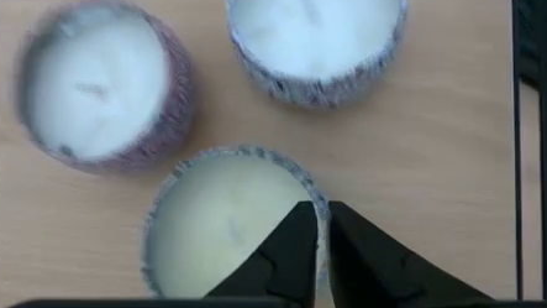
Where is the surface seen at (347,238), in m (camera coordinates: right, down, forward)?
(0.015, 0.017, 0.083)

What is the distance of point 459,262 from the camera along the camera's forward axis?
0.145 meters

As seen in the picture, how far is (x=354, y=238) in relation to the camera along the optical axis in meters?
0.081

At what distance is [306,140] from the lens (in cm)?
15.9

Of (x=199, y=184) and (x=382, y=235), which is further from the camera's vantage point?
(x=199, y=184)

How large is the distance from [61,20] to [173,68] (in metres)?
0.047

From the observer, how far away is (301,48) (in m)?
0.129

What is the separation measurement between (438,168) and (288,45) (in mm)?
74

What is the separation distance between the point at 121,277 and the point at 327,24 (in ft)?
0.408

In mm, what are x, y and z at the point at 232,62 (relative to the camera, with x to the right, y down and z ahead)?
(-17, -38, 167)

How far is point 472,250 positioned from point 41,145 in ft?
0.512

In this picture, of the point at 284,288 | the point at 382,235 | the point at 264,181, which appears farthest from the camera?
the point at 264,181

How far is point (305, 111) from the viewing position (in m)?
0.160

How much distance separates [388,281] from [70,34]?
136 millimetres

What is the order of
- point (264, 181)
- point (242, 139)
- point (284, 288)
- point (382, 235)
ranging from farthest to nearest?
point (242, 139)
point (264, 181)
point (382, 235)
point (284, 288)

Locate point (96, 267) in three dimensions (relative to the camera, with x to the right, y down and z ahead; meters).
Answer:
(-0.071, 0.046, 0.162)

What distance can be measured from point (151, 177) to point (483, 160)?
13.0 centimetres

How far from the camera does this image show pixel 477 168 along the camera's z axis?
148 millimetres

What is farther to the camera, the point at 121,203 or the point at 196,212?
the point at 121,203

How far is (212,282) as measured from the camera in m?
0.128

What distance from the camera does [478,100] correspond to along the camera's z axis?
0.152 m

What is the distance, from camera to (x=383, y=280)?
2.52 inches

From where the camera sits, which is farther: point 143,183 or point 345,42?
point 143,183
